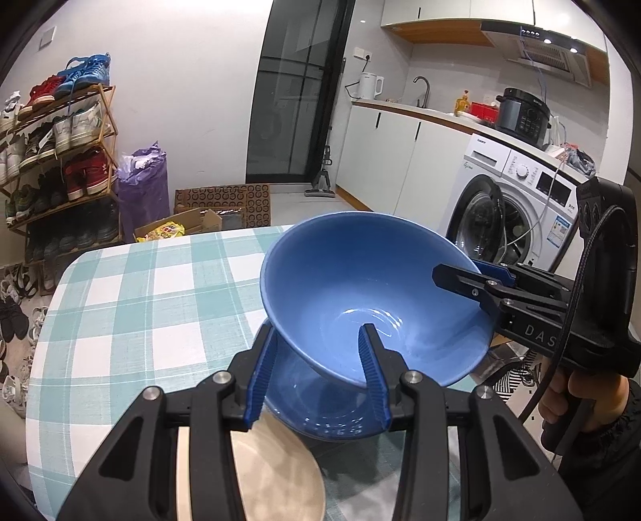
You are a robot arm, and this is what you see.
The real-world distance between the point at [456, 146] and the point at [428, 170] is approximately 24.4 cm.
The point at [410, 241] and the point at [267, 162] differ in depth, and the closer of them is the point at [410, 241].
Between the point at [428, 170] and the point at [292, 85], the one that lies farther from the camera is the point at [292, 85].
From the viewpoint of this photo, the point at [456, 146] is 104.1 cm away.
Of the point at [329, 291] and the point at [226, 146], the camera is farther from the point at [226, 146].
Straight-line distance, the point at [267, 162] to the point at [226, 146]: 84.7 cm.
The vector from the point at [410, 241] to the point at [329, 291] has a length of 8.9 cm.
